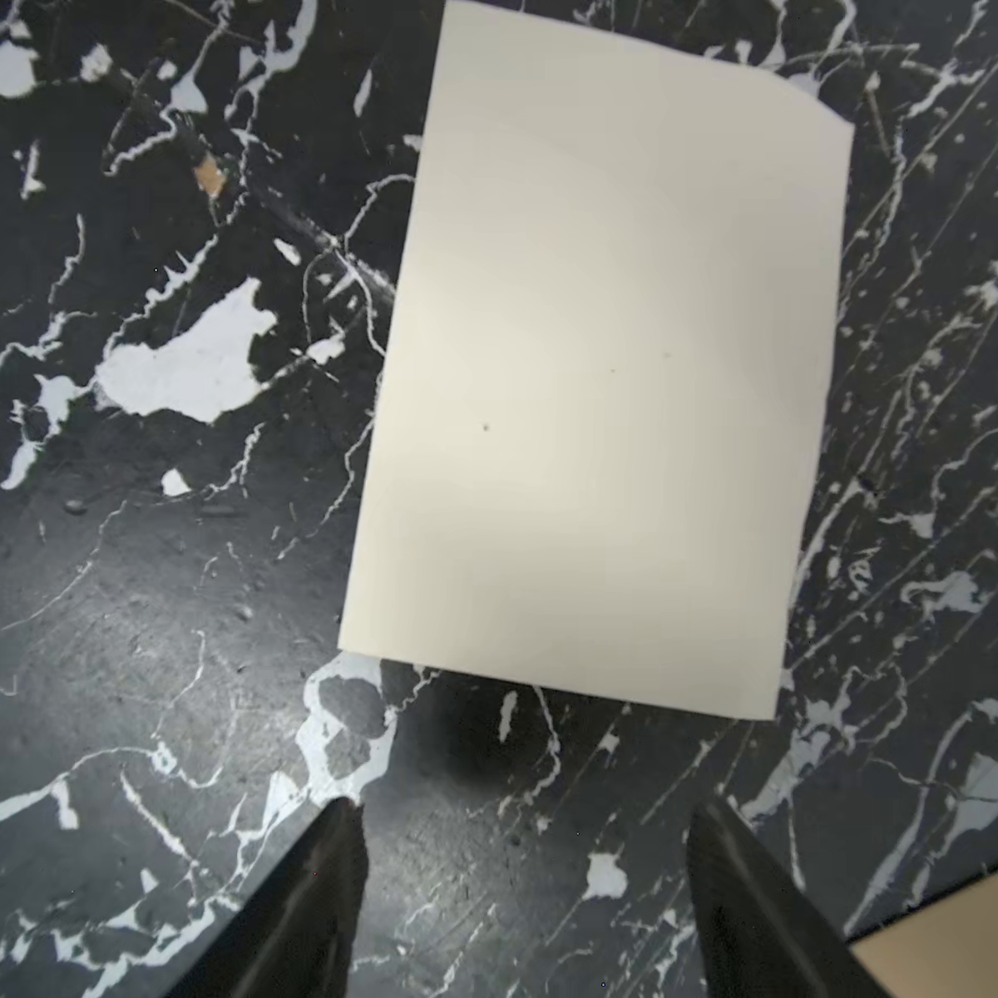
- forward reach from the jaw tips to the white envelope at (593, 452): 63 mm
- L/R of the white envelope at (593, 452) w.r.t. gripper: right
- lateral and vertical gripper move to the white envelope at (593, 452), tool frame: 14 mm right / 38 mm up
